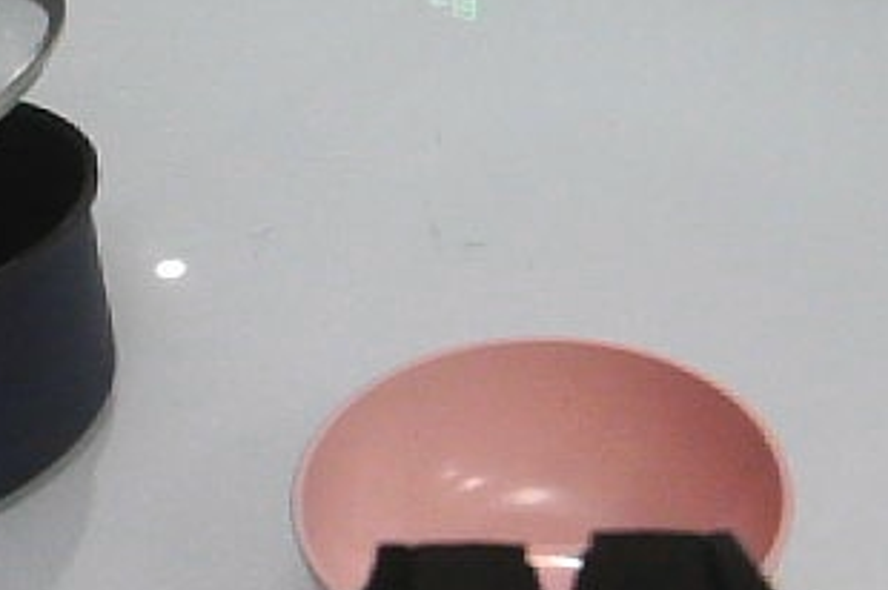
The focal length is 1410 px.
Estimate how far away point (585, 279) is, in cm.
57.9
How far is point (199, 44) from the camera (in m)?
0.795
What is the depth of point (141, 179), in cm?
65.6
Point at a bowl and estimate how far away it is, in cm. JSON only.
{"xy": [511, 442], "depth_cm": 43.6}
